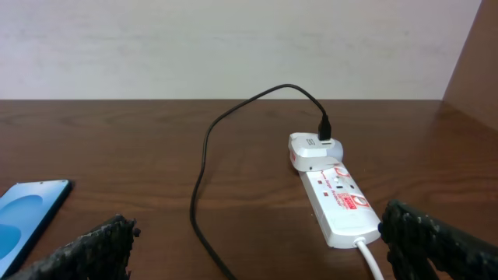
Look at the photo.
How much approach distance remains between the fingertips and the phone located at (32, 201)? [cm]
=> 17.3 cm
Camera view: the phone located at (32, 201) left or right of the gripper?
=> left
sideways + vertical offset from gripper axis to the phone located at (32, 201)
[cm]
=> left 26.4 cm / down 12.5 cm
